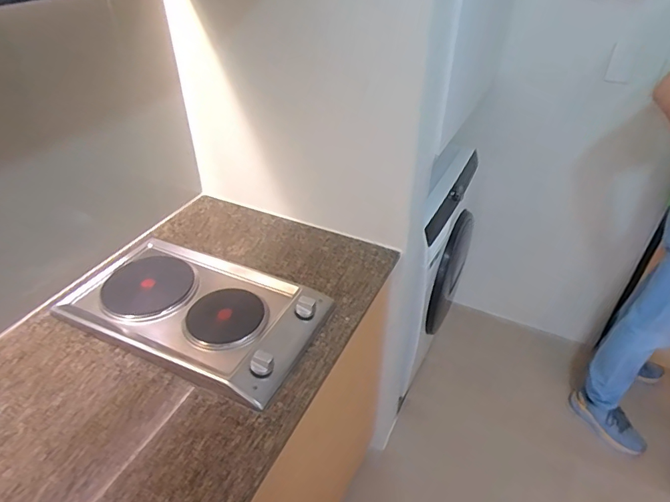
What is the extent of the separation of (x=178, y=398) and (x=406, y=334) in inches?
31.94

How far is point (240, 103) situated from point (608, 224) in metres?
1.454

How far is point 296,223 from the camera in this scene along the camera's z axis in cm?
117.3

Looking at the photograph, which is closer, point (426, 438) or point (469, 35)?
point (469, 35)

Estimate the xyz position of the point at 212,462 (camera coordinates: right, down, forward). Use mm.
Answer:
(-184, 317, 695)

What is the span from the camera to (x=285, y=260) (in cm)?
106.1

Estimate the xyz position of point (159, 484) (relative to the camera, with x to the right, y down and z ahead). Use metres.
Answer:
(-0.253, 0.338, 0.673)

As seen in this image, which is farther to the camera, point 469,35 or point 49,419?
point 469,35

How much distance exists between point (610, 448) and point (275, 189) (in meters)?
1.497

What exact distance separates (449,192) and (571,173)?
0.611 meters

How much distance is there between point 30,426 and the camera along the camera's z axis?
740mm

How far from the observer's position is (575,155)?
1.669 metres

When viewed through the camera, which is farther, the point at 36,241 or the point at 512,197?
the point at 512,197

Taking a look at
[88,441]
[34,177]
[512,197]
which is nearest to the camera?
[88,441]

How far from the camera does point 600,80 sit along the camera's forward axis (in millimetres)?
1479

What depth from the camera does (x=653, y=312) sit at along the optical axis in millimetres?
1390

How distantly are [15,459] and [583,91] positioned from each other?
176.3cm

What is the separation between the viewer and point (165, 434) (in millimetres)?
729

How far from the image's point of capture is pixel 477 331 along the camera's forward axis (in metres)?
2.019

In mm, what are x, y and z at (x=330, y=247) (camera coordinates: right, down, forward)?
(-9, -7, 1092)

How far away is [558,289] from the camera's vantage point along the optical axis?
1945mm

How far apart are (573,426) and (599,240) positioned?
0.726 metres

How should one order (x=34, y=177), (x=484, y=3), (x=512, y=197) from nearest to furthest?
(x=34, y=177) < (x=484, y=3) < (x=512, y=197)
